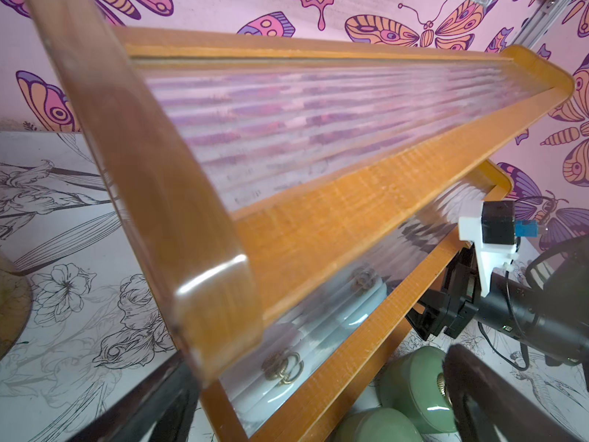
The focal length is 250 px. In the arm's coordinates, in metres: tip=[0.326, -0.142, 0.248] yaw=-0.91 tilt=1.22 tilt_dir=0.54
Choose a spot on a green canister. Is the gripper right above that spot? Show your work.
Green canister: at (412, 384)
Where the gripper would land: (283, 395)
Error right in the picture ≈ 0.154 m
Error up in the picture ≈ 0.027 m
Picture right, in the arm's axes = (cos(yaw), sin(yaw)) = (cos(-0.91), sin(-0.91)) = (0.614, -0.790)
Picture up, in the arm's axes = (-sin(yaw), cos(yaw)) = (0.790, 0.614)
Move = error right · picture right + error up · picture up = 0.154 · (0.614, -0.790) + 0.027 · (0.790, 0.614) = (0.116, -0.105) m
Target = tip + move = (0.326, -0.142) + (0.116, -0.105) = (0.442, -0.247) m
Distance to move = √(0.116² + (-0.105)²) = 0.156 m
Lined up (within 0.02 m)? 0.156 ≥ 0.02, so no
